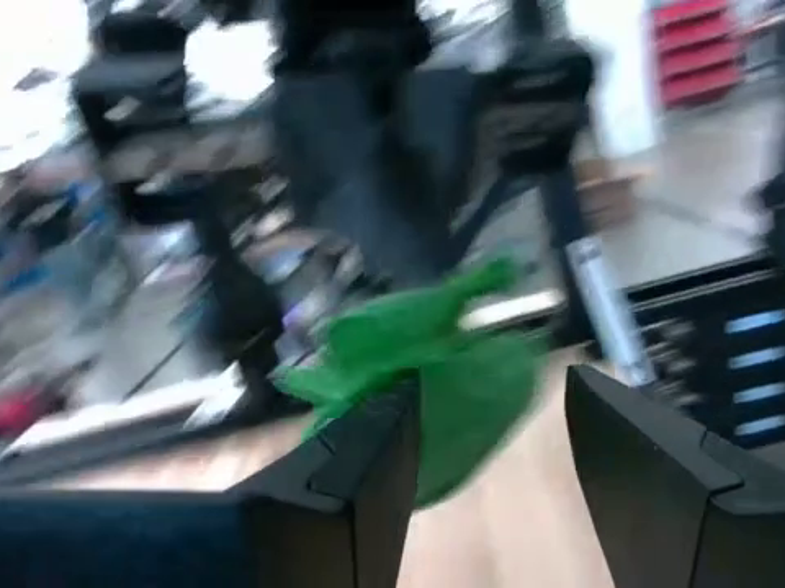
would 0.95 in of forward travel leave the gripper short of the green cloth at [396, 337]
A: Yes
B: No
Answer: B: No
